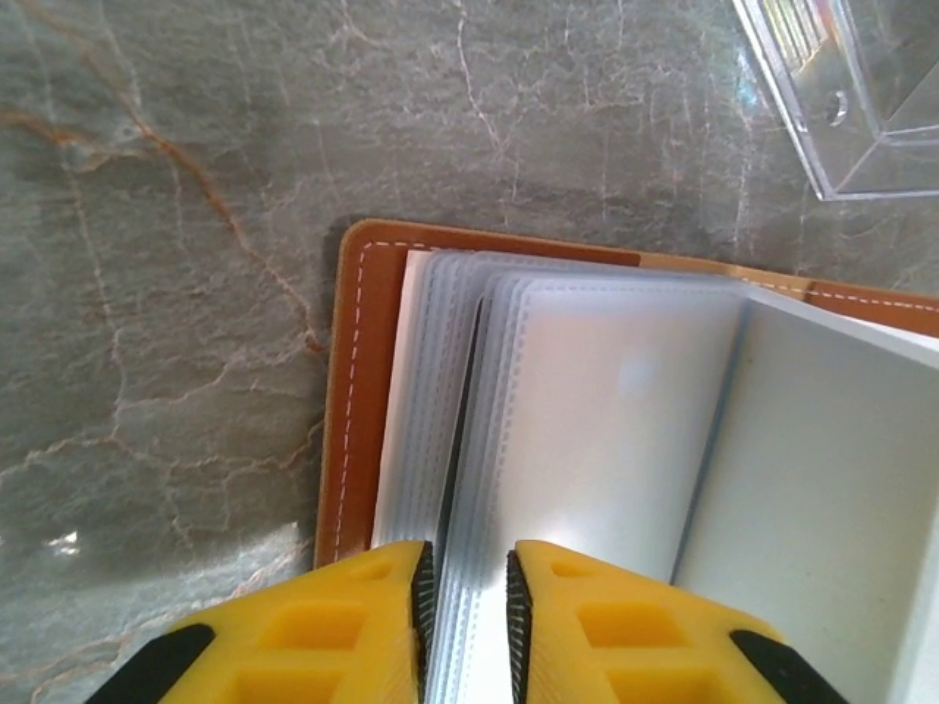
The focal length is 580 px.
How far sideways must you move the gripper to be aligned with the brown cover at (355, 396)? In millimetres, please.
19 millimetres to the left.
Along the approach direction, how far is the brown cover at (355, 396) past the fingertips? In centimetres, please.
About 1.2 centimetres.
